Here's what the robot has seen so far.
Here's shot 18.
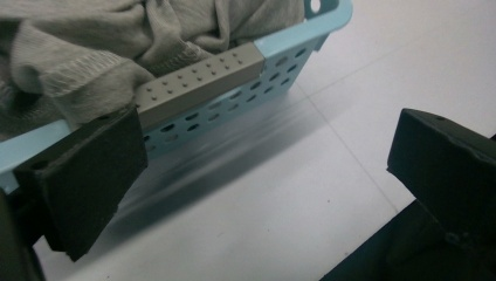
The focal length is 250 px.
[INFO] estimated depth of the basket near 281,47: 11 centimetres
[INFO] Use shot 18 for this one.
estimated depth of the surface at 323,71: 22 centimetres
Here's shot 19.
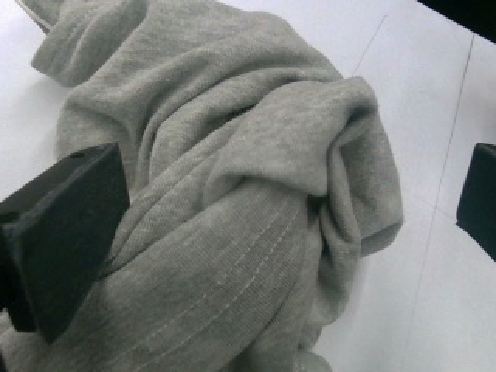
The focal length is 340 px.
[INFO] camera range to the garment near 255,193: 8 centimetres
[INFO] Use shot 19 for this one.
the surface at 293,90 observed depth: 10 centimetres
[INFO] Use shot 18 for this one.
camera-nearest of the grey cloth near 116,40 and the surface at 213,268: The grey cloth near 116,40
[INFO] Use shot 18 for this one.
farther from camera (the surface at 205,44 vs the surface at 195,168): The surface at 195,168
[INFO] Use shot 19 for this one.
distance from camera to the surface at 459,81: 29 centimetres
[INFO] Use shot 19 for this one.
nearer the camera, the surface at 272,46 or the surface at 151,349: The surface at 151,349
